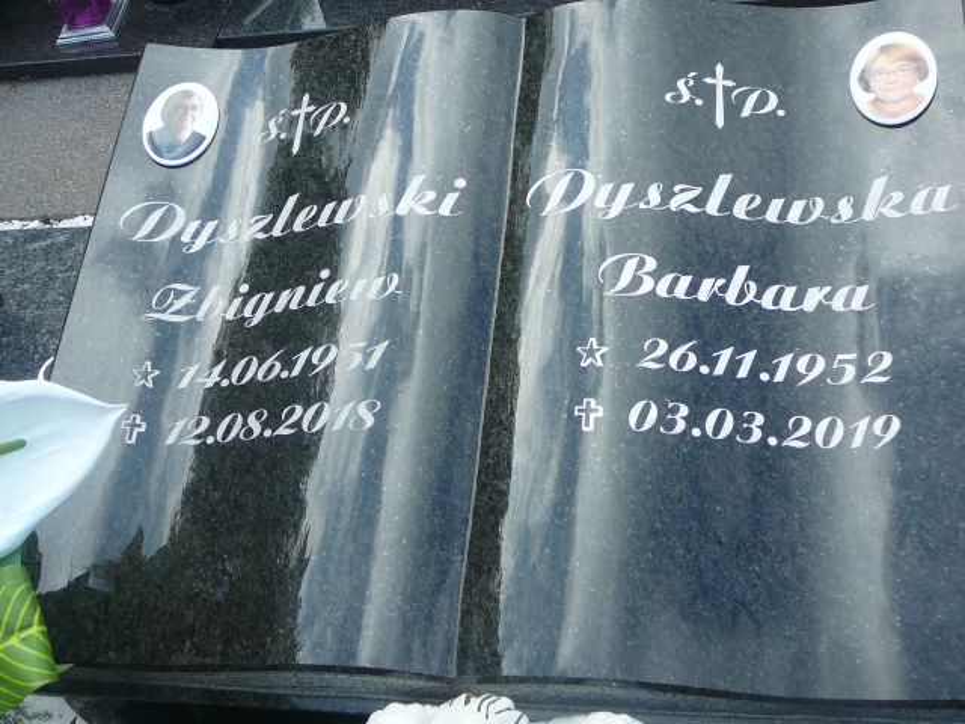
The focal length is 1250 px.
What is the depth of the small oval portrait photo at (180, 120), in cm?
106.0
